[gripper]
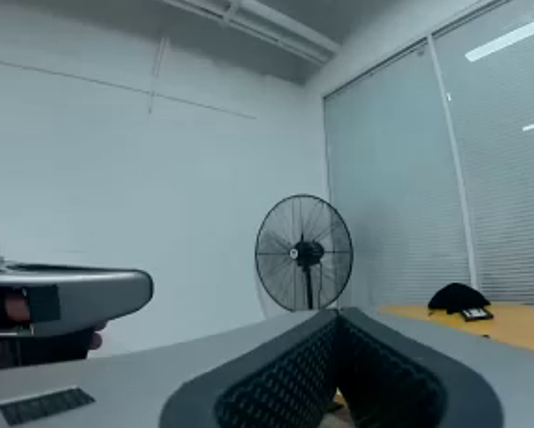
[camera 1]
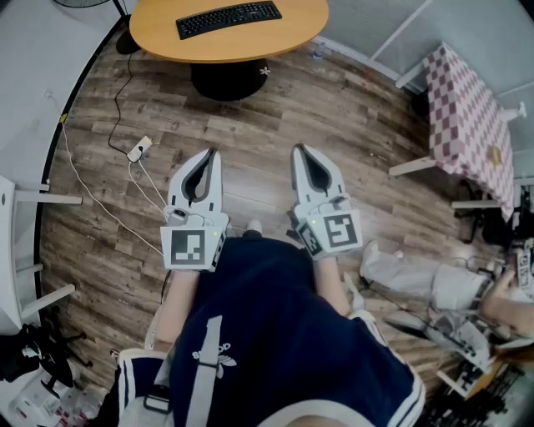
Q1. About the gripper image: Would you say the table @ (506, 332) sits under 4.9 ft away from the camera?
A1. Yes.

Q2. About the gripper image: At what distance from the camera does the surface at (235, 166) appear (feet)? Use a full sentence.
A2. As far as I can tell, the surface at (235, 166) is 6.7 ft from the camera.

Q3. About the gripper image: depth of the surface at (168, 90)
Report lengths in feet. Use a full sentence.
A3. From the lens, the surface at (168, 90) is about 6.2 ft away.

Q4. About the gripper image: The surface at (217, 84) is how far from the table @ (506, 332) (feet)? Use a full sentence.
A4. The distance of the table @ (506, 332) from the surface at (217, 84) is about 7.5 ft.

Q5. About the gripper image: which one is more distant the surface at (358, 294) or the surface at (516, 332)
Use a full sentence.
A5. Out of the surface at (358, 294) and the surface at (516, 332), the one further from the camera is the surface at (358, 294).

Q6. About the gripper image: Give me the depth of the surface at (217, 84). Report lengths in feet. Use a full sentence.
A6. The distance between the lens and the surface at (217, 84) is 6.8 ft.

